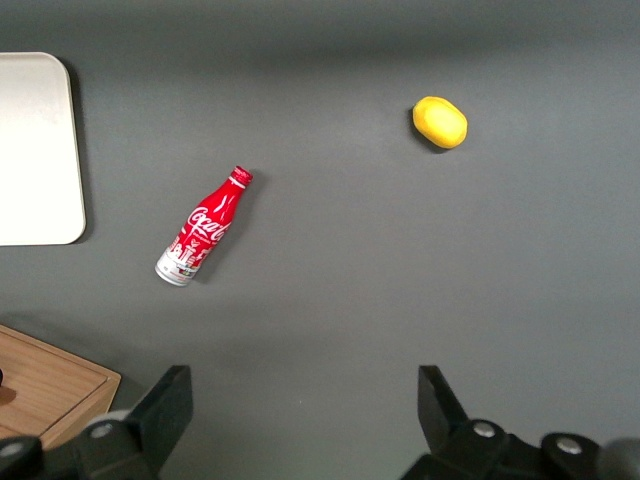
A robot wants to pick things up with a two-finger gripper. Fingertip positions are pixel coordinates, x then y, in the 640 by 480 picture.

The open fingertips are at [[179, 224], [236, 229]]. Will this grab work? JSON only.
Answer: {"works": true}

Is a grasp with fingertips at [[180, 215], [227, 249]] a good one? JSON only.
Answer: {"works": true}

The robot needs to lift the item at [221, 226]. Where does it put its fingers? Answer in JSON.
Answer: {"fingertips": [[188, 210], [229, 241]]}

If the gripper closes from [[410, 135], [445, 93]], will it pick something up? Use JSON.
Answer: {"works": true}

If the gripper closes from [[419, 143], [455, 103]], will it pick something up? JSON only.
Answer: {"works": true}

